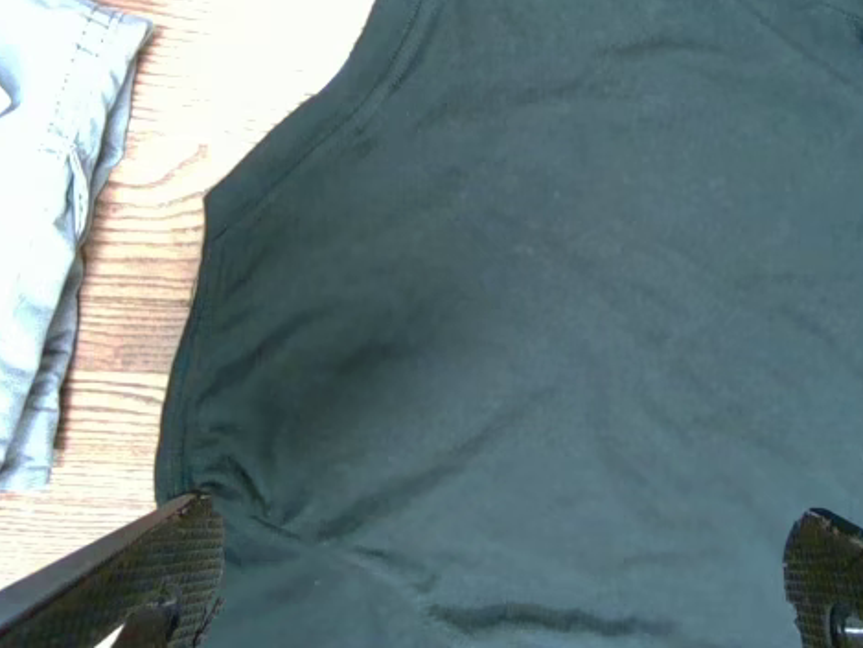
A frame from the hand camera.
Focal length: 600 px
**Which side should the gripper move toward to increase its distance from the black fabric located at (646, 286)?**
left

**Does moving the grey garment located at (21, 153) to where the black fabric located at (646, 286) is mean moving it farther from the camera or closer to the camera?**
farther

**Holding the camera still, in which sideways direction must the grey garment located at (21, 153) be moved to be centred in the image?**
right

